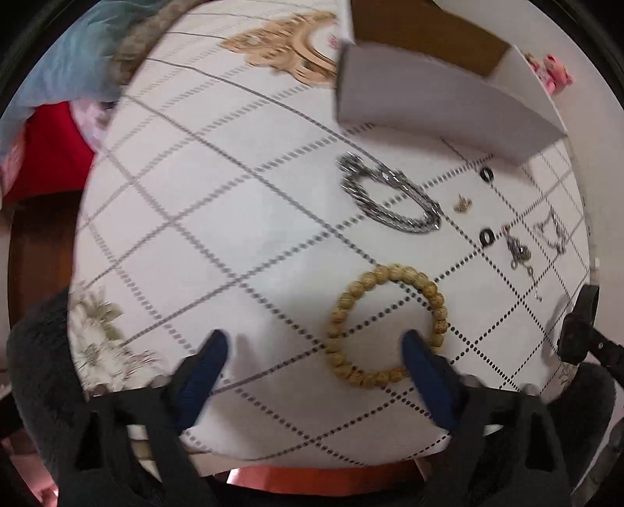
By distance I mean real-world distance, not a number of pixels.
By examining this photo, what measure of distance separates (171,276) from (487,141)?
0.252m

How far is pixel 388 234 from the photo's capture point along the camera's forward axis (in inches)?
5.47

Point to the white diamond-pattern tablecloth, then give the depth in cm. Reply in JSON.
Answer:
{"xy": [234, 218], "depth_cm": 13.9}

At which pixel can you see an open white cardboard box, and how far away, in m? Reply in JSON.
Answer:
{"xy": [437, 98], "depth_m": 0.104}

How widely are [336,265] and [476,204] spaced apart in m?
0.116

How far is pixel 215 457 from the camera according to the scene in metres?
0.121

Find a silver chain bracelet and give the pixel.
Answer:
(390, 195)

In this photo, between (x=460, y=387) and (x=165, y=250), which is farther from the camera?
(x=165, y=250)

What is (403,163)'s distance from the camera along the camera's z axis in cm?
14.4

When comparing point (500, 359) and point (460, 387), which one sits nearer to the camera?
point (460, 387)

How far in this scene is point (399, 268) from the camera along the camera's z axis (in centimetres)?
13.4

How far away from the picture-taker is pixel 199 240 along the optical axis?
137mm

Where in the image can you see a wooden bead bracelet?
(386, 326)

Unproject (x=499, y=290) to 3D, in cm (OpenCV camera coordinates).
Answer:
(13.7, 1.9, 13.7)

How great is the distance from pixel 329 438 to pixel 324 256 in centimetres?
11.9

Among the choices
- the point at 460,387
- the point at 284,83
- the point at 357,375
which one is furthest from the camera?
the point at 284,83

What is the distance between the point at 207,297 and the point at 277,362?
0.057 m

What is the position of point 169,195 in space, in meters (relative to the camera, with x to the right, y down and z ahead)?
(-0.100, -0.048, 0.139)

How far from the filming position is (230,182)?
0.141 meters

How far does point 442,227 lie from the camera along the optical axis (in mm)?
140

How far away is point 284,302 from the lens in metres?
0.135
